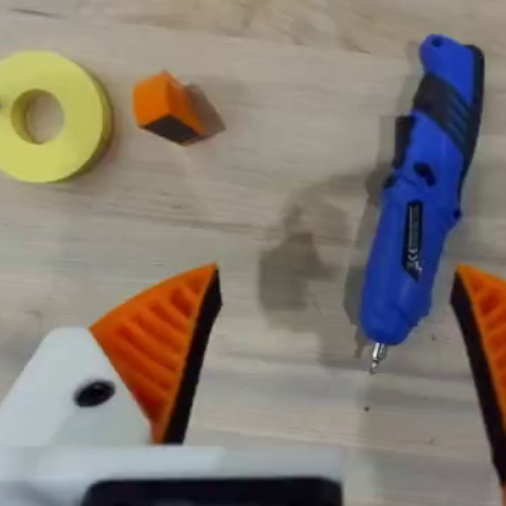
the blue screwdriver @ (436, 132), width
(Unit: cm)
Approximately 5.3 cm
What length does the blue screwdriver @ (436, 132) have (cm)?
Approximately 19.9 cm
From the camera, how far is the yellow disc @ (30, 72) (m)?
Approximately 0.346 m
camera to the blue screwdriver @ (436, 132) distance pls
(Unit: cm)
Approximately 32.9 cm
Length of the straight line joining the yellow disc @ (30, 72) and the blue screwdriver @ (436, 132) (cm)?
Approximately 27.4 cm
